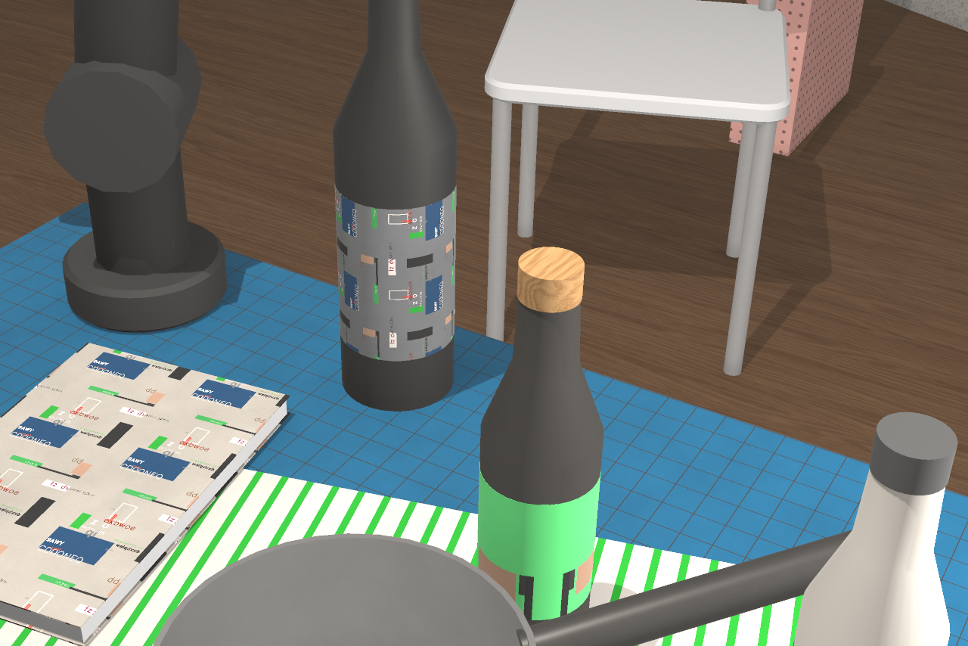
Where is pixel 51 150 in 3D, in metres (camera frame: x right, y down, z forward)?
(-0.286, -0.114, 0.945)

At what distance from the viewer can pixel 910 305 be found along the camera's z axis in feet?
8.002

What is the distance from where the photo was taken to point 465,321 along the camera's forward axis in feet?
7.762

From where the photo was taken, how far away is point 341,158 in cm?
86.2

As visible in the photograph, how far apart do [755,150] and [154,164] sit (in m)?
1.261

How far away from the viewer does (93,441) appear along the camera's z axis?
2.888 feet

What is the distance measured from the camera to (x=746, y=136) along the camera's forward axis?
96.09 inches

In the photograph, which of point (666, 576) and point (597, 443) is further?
point (666, 576)

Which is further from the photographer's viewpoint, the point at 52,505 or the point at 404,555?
the point at 52,505

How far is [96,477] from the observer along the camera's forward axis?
850 mm

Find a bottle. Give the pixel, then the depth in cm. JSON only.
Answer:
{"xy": [542, 449], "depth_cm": 66.8}

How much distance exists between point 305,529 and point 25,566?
157 mm

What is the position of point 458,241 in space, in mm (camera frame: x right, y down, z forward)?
(-46, -147, 2592)

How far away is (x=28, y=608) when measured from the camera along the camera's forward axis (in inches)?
29.80

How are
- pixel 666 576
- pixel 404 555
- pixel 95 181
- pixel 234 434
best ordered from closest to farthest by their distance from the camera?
1. pixel 404 555
2. pixel 666 576
3. pixel 234 434
4. pixel 95 181

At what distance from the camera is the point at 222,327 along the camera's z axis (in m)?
1.024

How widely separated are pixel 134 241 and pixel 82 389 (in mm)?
124

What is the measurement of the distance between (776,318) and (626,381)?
33.0 cm
